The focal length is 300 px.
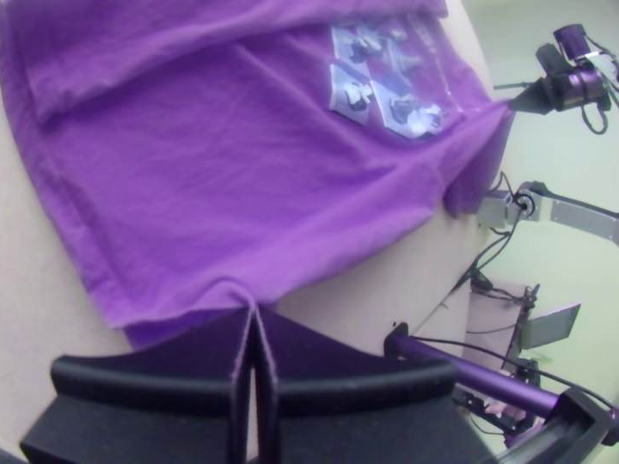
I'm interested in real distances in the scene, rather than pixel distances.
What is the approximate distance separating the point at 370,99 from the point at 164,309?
0.892 ft

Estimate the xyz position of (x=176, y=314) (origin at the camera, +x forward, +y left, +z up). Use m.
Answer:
(0.159, 0.078, -0.050)

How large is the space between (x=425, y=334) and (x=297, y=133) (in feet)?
1.178

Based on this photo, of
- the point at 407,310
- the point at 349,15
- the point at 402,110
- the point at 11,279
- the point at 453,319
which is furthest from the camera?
the point at 453,319

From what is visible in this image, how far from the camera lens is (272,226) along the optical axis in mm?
219

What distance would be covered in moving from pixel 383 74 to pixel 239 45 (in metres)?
0.178

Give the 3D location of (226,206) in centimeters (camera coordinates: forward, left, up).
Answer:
(20.3, 5.8, 1.8)

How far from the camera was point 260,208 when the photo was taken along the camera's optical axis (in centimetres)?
21.7

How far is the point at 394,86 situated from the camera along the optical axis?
0.311 m

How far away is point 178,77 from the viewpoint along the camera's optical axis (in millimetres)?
171

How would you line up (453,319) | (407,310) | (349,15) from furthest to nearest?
1. (453,319)
2. (407,310)
3. (349,15)

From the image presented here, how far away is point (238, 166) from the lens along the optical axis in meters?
0.208

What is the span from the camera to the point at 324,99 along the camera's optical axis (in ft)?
0.810

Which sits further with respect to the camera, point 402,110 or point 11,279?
point 402,110

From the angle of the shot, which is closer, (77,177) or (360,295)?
(77,177)

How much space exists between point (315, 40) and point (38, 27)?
236mm

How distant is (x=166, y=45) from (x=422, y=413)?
224mm

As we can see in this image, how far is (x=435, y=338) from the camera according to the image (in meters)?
0.446

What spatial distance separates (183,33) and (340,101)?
0.497ft

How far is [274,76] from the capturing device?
0.213m

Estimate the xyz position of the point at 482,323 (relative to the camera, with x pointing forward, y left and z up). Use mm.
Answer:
(865, -613, -301)

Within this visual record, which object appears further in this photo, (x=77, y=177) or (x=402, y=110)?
(x=402, y=110)

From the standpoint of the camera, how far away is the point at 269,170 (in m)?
0.222
